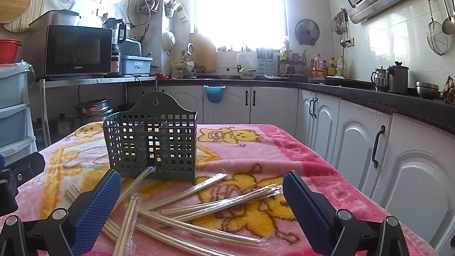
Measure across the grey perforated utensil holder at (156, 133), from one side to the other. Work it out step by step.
True span ~ 15.1 cm
Edges: (148, 166), (152, 91)
Span in the image = sqrt((152 - 148)**2 + (166 - 91)**2) = 75 px
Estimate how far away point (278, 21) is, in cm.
201.7
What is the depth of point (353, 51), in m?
1.339
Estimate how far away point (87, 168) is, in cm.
38.6
